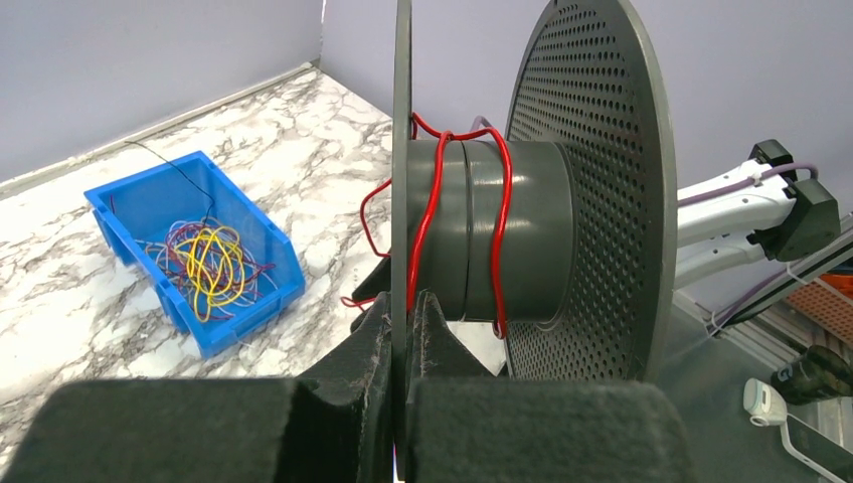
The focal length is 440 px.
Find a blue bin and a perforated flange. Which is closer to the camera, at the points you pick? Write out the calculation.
Blue bin: pixel (143, 201), depth ≈ 58.2 cm
Perforated flange: pixel (587, 106), depth ≈ 14.4 cm
Compare the depths: 14.4 < 58.2
Closer: perforated flange
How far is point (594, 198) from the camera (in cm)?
13.8
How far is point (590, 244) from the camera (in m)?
0.14
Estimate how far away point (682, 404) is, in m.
0.71
